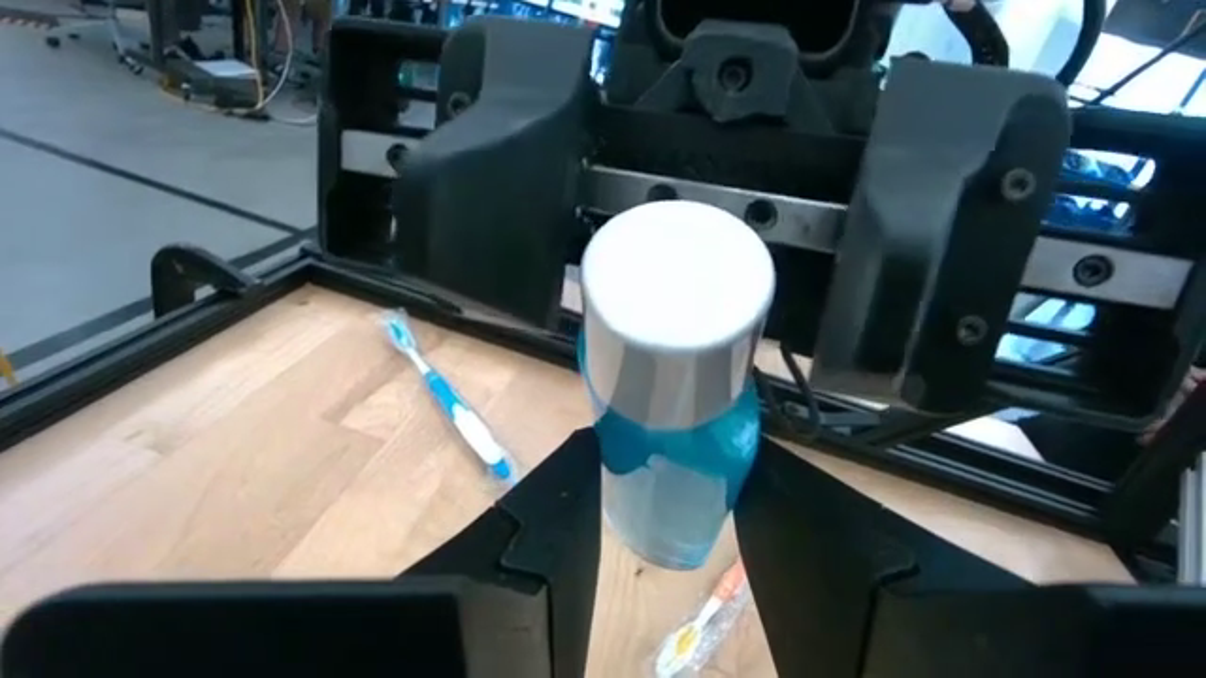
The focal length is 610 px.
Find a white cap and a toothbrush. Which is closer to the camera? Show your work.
White cap: pixel (675, 260), depth ≈ 6.9 cm
Toothbrush: pixel (475, 432), depth ≈ 40.7 cm
Comparison: 6.9 < 40.7
Closer to the camera: white cap
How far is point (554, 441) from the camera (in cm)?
43.1
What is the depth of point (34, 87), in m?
3.257
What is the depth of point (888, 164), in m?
0.093
